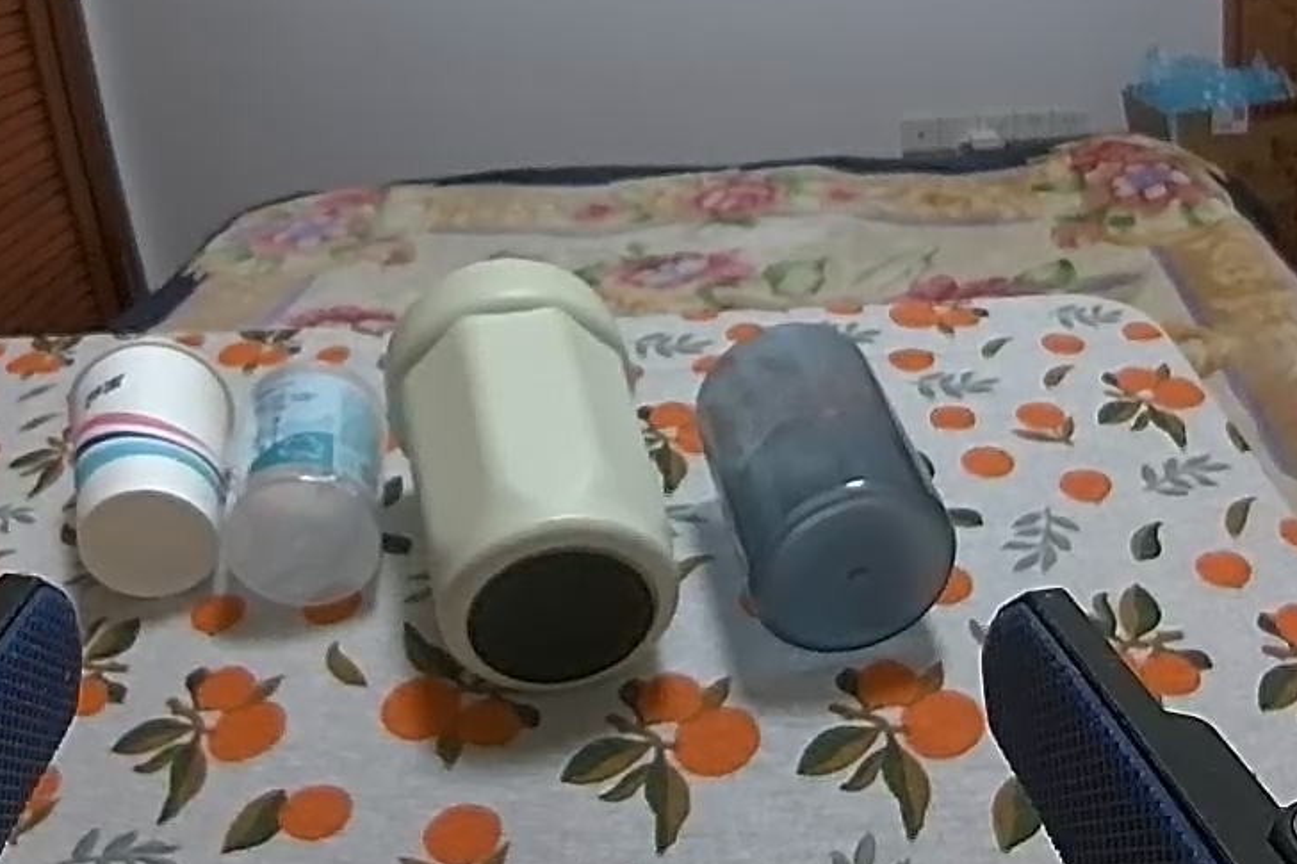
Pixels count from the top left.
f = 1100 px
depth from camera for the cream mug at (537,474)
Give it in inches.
Looks like 12.0 inches.
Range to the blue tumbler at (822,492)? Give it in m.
Its depth is about 0.299 metres.
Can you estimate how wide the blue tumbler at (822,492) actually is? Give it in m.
I'd estimate 0.059 metres.
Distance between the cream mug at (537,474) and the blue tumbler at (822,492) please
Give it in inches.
roughly 3.2 inches
